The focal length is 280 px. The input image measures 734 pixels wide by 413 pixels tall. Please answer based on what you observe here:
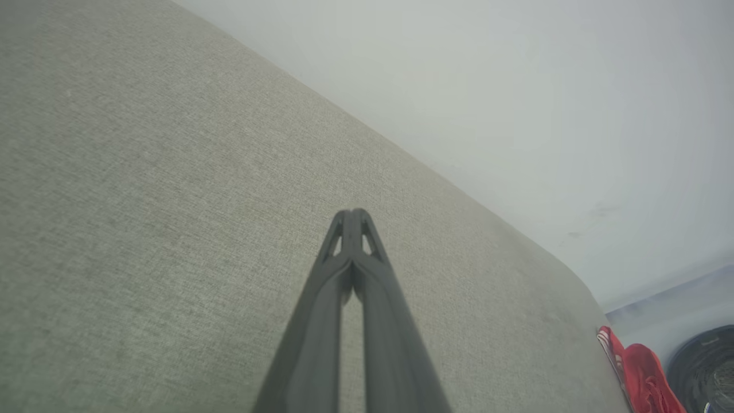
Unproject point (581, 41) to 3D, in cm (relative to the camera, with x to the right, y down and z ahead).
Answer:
(40.4, -28.8, 50.8)

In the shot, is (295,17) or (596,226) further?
(596,226)

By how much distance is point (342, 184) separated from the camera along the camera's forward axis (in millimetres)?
299

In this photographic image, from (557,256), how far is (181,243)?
996 mm

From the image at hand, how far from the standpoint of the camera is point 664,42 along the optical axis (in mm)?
494

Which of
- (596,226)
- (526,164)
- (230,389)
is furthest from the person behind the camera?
(596,226)

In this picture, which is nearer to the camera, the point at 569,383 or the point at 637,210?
the point at 569,383

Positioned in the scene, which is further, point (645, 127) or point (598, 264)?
point (598, 264)

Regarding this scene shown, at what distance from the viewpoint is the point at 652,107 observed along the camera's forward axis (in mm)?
567

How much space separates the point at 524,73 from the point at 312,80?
1.398 feet

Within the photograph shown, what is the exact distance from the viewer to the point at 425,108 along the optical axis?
60.9 centimetres

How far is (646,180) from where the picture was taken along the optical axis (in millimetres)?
671

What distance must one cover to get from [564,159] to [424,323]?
24.46 inches

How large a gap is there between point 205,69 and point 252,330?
0.884 feet

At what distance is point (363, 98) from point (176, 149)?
45.3 centimetres

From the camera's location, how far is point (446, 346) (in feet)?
0.802

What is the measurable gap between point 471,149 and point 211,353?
2.088 feet

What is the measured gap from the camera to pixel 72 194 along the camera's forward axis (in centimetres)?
15.2

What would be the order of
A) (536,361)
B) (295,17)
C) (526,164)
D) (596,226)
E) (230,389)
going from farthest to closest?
1. (596,226)
2. (526,164)
3. (295,17)
4. (536,361)
5. (230,389)

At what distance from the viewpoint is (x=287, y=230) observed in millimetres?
222

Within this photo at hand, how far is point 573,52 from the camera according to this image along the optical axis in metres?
0.520

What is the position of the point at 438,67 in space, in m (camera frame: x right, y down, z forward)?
(0.146, -0.254, 0.556)

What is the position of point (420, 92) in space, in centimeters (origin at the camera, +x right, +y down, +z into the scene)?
(11.4, -21.7, 58.8)
